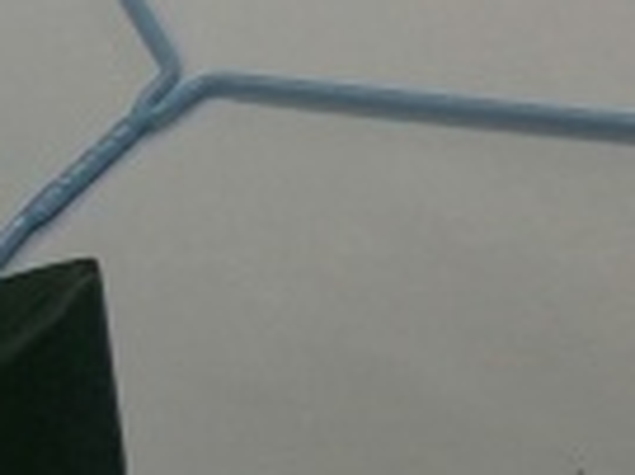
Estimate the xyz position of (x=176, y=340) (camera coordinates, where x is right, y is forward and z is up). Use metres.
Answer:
(-0.028, 0.223, -0.022)

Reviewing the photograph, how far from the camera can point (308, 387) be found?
20.9 centimetres

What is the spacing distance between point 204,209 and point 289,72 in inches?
1.78

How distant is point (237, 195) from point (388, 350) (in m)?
0.057

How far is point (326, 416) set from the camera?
0.669 feet

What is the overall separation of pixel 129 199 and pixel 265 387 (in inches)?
2.50

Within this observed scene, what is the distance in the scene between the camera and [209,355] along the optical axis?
8.62 inches

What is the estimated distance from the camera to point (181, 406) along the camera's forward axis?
0.213 m

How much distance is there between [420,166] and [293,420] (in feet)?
0.221

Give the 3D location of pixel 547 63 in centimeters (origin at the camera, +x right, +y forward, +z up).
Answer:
(5.7, 24.8, 4.3)

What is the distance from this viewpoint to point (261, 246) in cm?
23.3

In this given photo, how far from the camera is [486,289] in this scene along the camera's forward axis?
0.698 ft

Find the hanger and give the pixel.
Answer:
(449, 110)

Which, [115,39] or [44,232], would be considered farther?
[115,39]

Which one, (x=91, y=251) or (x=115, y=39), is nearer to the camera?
(x=91, y=251)

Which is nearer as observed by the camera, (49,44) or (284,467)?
(284,467)

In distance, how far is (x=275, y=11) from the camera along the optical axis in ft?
0.917

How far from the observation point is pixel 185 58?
27.5 cm
